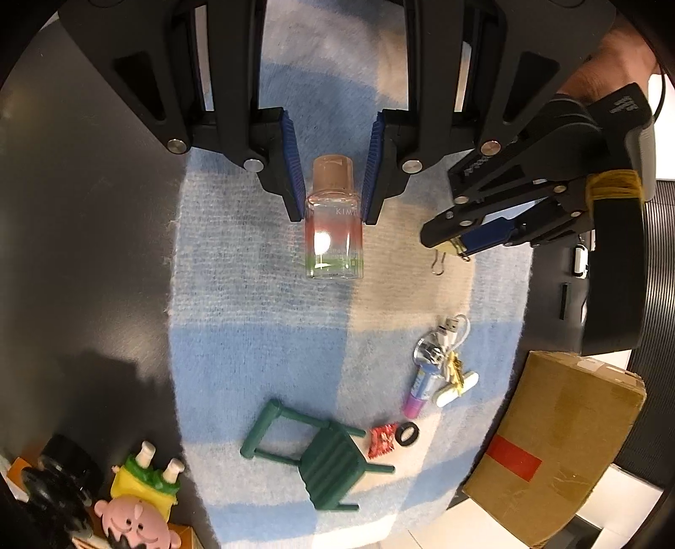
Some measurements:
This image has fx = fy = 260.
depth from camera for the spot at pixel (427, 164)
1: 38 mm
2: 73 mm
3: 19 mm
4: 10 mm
2

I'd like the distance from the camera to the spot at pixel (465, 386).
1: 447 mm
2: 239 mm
2

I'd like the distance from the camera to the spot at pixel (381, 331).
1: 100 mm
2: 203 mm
2

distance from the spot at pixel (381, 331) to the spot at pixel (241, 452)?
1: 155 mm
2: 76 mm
1

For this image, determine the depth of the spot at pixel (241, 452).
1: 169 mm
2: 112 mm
1

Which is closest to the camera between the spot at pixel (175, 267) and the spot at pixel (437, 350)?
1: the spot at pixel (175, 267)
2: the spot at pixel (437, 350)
1

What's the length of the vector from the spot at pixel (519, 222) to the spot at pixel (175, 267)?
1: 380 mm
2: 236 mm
2

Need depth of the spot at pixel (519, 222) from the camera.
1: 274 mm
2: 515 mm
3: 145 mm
3

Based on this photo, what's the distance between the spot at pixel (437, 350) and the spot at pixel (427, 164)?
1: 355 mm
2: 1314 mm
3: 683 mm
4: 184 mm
4

